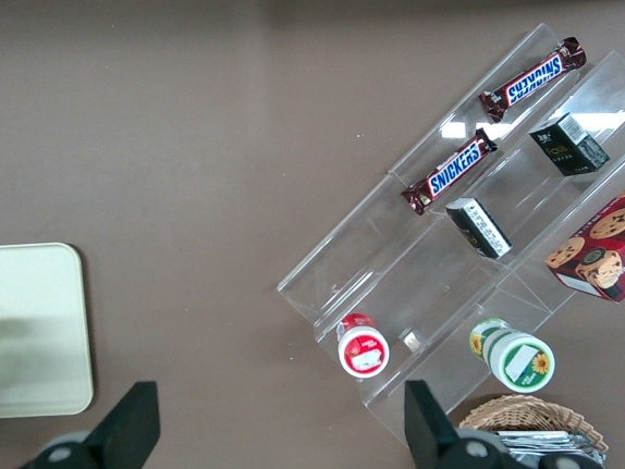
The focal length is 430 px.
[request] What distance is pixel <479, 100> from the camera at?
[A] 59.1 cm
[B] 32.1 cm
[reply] A
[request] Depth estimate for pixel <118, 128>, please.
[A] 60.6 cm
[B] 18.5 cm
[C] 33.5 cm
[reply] A
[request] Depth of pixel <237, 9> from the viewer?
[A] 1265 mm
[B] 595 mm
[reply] B
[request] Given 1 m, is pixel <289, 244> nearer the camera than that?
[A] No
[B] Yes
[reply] B
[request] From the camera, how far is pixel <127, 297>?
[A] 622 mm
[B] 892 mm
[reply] A
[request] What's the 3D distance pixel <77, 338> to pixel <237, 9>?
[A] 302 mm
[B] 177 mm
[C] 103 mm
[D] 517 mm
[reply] D
